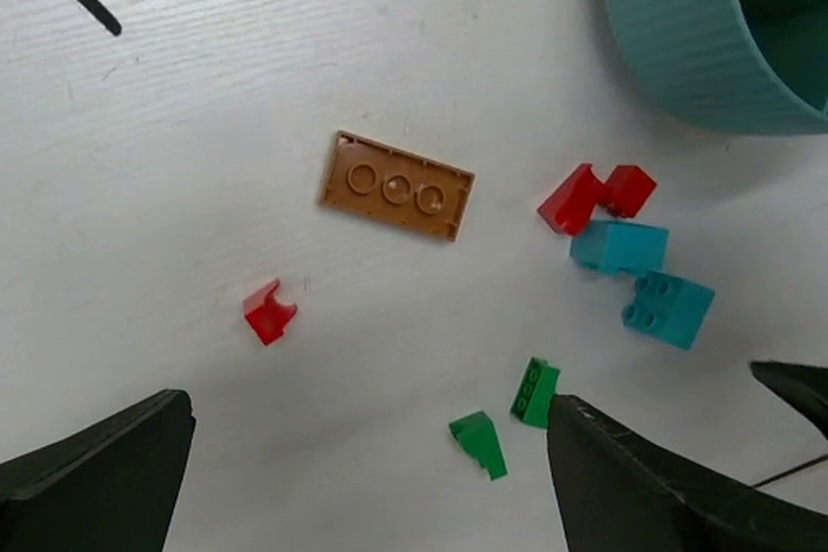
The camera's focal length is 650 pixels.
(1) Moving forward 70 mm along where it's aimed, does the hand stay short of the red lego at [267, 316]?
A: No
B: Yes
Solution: B: Yes
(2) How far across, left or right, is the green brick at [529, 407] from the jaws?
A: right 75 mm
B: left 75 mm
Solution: A: right 75 mm
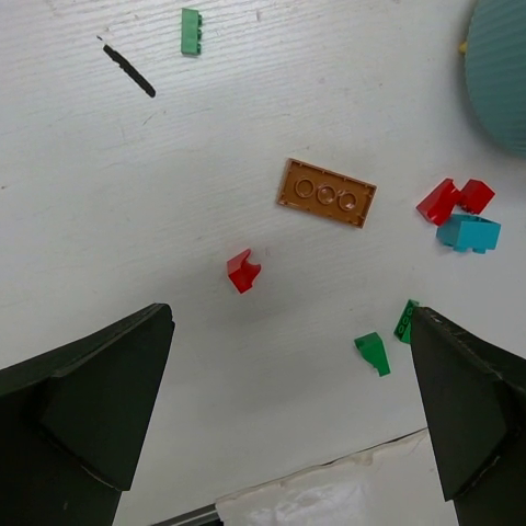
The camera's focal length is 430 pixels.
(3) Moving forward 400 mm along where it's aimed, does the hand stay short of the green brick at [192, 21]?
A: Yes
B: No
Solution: B: No
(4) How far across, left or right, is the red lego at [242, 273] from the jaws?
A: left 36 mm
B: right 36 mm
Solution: A: left 36 mm
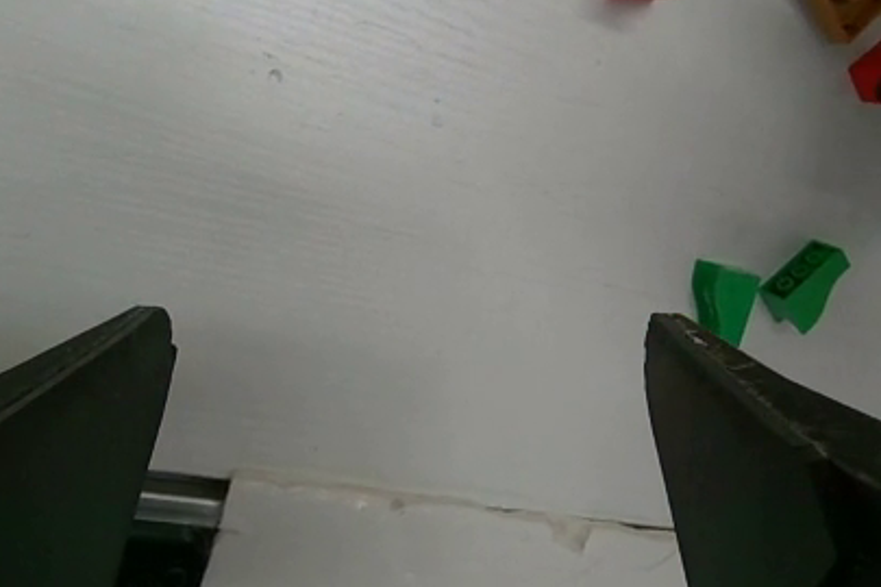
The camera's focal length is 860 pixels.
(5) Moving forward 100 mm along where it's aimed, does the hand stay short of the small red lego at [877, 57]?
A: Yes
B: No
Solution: A: Yes
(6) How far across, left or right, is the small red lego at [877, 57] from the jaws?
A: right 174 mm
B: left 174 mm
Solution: A: right 174 mm
